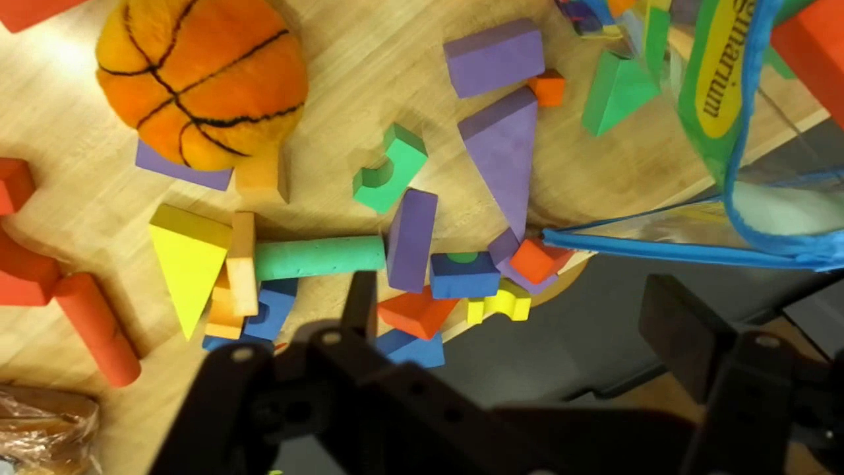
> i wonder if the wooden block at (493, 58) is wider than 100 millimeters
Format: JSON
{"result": false}
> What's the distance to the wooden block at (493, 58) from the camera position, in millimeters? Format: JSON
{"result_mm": 385}
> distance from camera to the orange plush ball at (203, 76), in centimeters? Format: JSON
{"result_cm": 30.3}
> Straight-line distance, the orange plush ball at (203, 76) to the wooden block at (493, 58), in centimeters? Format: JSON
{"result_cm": 21.4}
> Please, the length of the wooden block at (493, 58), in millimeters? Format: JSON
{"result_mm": 76}
